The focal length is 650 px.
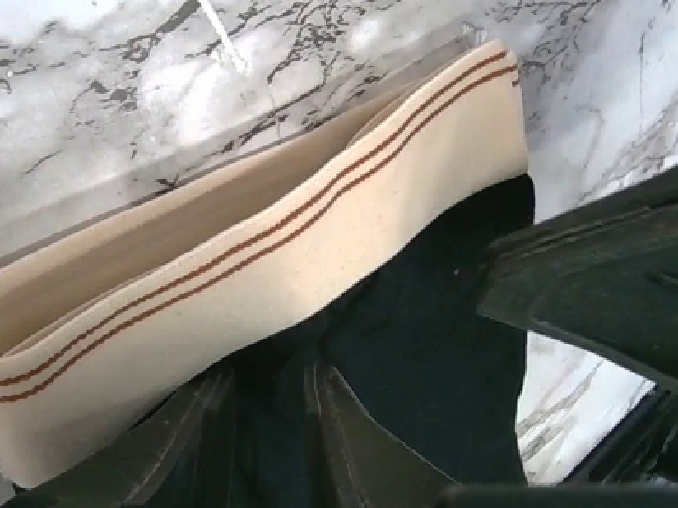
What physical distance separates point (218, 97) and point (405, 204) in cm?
4.9

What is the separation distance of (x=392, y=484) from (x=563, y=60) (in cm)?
16.6

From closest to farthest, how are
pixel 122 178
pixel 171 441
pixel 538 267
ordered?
pixel 171 441, pixel 122 178, pixel 538 267

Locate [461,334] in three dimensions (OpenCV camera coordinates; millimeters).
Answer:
(37, 25, 200)

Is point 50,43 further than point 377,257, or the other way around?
point 377,257

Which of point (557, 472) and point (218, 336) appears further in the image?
point (557, 472)

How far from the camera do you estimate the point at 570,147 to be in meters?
0.230

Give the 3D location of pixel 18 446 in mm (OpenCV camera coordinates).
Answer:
(-52, 31, 100)

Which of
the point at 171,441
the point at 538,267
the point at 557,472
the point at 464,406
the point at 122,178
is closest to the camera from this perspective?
the point at 171,441

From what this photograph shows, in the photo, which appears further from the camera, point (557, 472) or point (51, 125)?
point (557, 472)

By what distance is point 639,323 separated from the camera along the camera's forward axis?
0.146 m

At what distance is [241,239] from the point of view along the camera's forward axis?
0.386 feet

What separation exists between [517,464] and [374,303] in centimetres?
14.2

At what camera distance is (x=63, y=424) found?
0.103 metres

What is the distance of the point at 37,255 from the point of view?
106 mm

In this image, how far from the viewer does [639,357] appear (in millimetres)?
150

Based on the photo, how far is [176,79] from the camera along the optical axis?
11.7 centimetres

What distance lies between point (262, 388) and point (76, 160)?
69mm

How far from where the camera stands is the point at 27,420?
98mm

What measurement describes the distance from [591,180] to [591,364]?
0.402 ft

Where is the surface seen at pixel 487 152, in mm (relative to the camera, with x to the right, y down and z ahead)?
(37, -26, 168)

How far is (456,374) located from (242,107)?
119 mm

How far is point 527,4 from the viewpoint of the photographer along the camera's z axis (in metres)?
0.182
